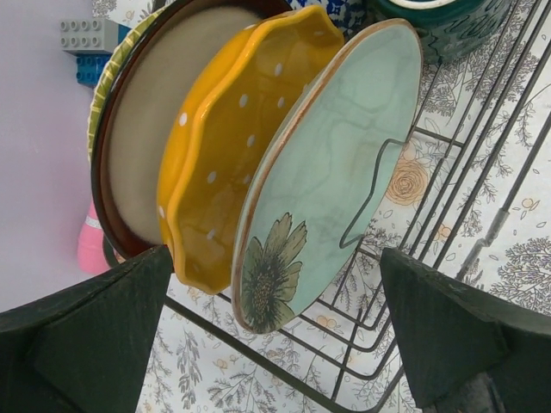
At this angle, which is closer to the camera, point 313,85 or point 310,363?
point 313,85

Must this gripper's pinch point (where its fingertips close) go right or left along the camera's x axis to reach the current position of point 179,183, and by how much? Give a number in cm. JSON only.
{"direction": "left", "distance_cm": 4.3}

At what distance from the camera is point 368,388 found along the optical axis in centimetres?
35.7

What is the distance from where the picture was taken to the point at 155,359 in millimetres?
468

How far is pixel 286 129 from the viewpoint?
0.474 ft

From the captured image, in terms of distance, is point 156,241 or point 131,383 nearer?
point 131,383

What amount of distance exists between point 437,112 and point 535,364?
27.6 cm

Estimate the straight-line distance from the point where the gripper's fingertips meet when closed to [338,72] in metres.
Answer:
0.081

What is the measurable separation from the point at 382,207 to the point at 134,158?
0.700 ft

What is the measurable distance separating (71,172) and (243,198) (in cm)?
28.4

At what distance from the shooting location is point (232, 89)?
18.7 cm

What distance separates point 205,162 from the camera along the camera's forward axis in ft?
0.653

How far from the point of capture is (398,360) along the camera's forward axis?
13.42 inches

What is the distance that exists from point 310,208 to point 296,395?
25.9 centimetres

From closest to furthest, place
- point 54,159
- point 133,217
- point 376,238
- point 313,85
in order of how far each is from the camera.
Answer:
point 313,85
point 133,217
point 376,238
point 54,159

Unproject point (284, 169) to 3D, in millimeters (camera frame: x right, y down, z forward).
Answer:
(4, -16, 163)

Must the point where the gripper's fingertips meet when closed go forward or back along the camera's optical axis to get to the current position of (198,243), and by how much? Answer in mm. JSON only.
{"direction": "forward", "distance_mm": 79}

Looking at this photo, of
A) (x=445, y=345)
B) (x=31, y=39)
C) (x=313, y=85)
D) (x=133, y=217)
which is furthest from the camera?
(x=31, y=39)

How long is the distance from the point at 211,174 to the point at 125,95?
0.198 feet

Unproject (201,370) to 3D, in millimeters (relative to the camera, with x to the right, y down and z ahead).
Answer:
(-89, 196, 439)

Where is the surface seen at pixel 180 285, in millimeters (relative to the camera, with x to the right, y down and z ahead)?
(-112, 92, 434)

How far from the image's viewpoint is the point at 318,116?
0.163m

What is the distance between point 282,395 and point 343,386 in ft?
0.234

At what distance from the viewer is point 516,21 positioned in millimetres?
270

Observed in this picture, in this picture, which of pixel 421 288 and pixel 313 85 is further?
pixel 313 85

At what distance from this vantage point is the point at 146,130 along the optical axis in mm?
204

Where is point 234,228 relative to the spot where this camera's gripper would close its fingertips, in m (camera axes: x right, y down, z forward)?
(-0.028, -0.005, 0.119)
